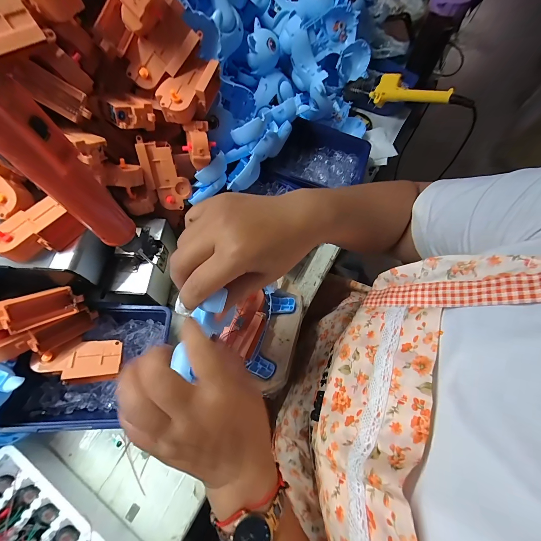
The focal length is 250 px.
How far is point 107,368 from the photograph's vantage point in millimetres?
304

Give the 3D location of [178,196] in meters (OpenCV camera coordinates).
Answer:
(-0.138, -0.112, 0.380)

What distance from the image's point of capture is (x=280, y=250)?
7.73 inches

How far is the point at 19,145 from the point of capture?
0.491 feet

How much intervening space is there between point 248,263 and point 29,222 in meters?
0.259

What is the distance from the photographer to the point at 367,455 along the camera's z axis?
0.606 ft

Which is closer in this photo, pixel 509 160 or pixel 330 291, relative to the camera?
pixel 330 291

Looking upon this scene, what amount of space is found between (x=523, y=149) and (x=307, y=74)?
139.1 centimetres

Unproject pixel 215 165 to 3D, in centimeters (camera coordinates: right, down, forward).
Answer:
(-7.8, -15.0, 35.9)

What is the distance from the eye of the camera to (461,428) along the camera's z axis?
0.167 m

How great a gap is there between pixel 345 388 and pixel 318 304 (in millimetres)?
292

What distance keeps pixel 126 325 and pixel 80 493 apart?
194 mm

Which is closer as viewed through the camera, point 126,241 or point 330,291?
point 126,241

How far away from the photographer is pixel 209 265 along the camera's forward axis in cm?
17.6

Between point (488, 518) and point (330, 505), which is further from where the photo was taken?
point (330, 505)

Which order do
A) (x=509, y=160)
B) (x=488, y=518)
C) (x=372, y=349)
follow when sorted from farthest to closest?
(x=509, y=160) → (x=372, y=349) → (x=488, y=518)

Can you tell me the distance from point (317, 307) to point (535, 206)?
1.209 feet

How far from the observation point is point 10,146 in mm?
150

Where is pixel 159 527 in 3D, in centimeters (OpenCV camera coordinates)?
(-13.2, 30.5, 29.9)

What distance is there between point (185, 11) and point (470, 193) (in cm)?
42.1

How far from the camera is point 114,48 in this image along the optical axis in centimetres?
29.1

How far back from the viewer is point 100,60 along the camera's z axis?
30.9 cm

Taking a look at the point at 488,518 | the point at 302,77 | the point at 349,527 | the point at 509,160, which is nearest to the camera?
the point at 488,518
